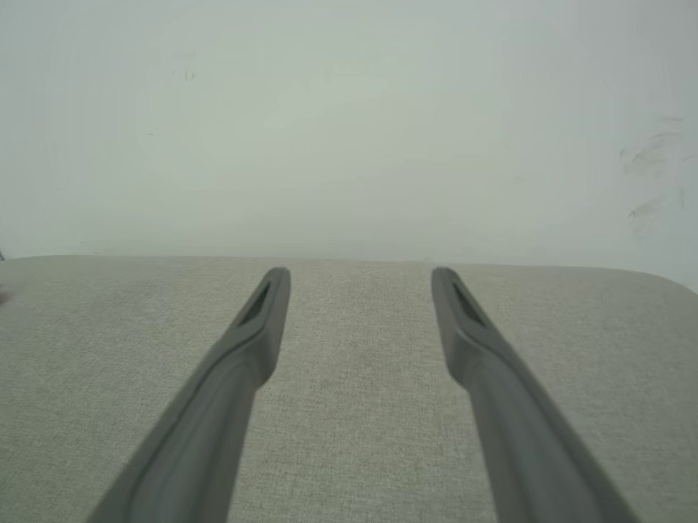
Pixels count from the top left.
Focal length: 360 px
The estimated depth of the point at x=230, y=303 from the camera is 41.1 centimeters.
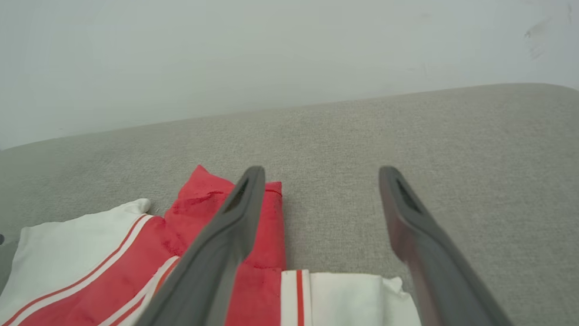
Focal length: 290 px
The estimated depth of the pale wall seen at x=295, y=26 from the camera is 54.4 centimeters.
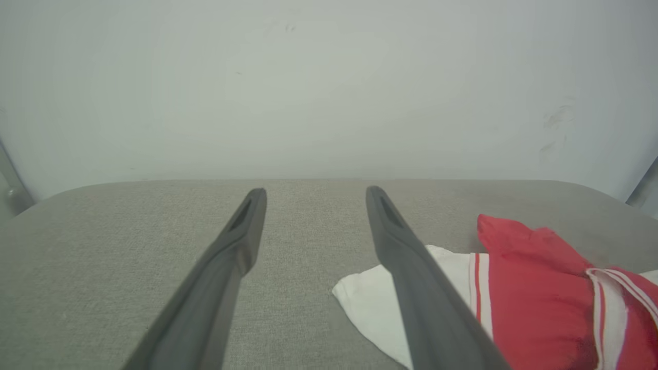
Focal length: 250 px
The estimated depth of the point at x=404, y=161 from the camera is 67.7 centimeters.
